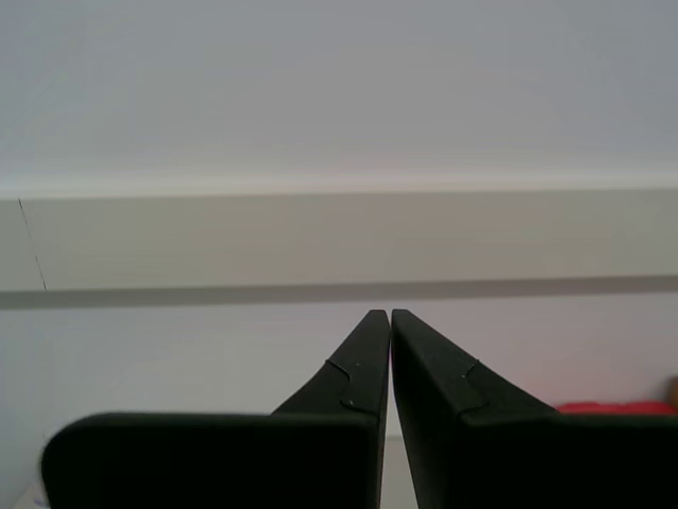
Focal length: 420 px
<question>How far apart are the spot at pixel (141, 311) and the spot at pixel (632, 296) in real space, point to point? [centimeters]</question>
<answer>60.4</answer>
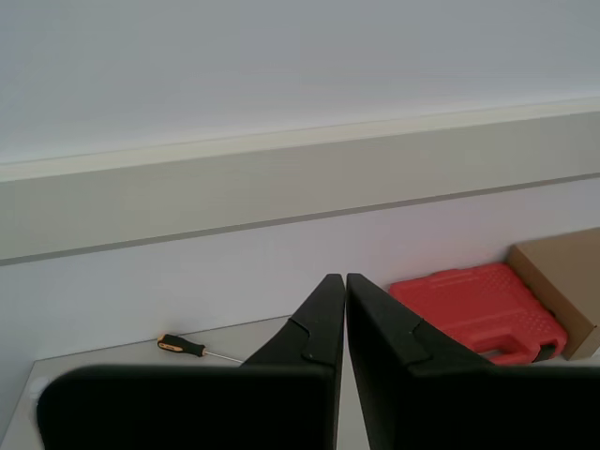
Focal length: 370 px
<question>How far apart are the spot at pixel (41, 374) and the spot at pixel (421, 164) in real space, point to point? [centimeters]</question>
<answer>62.6</answer>
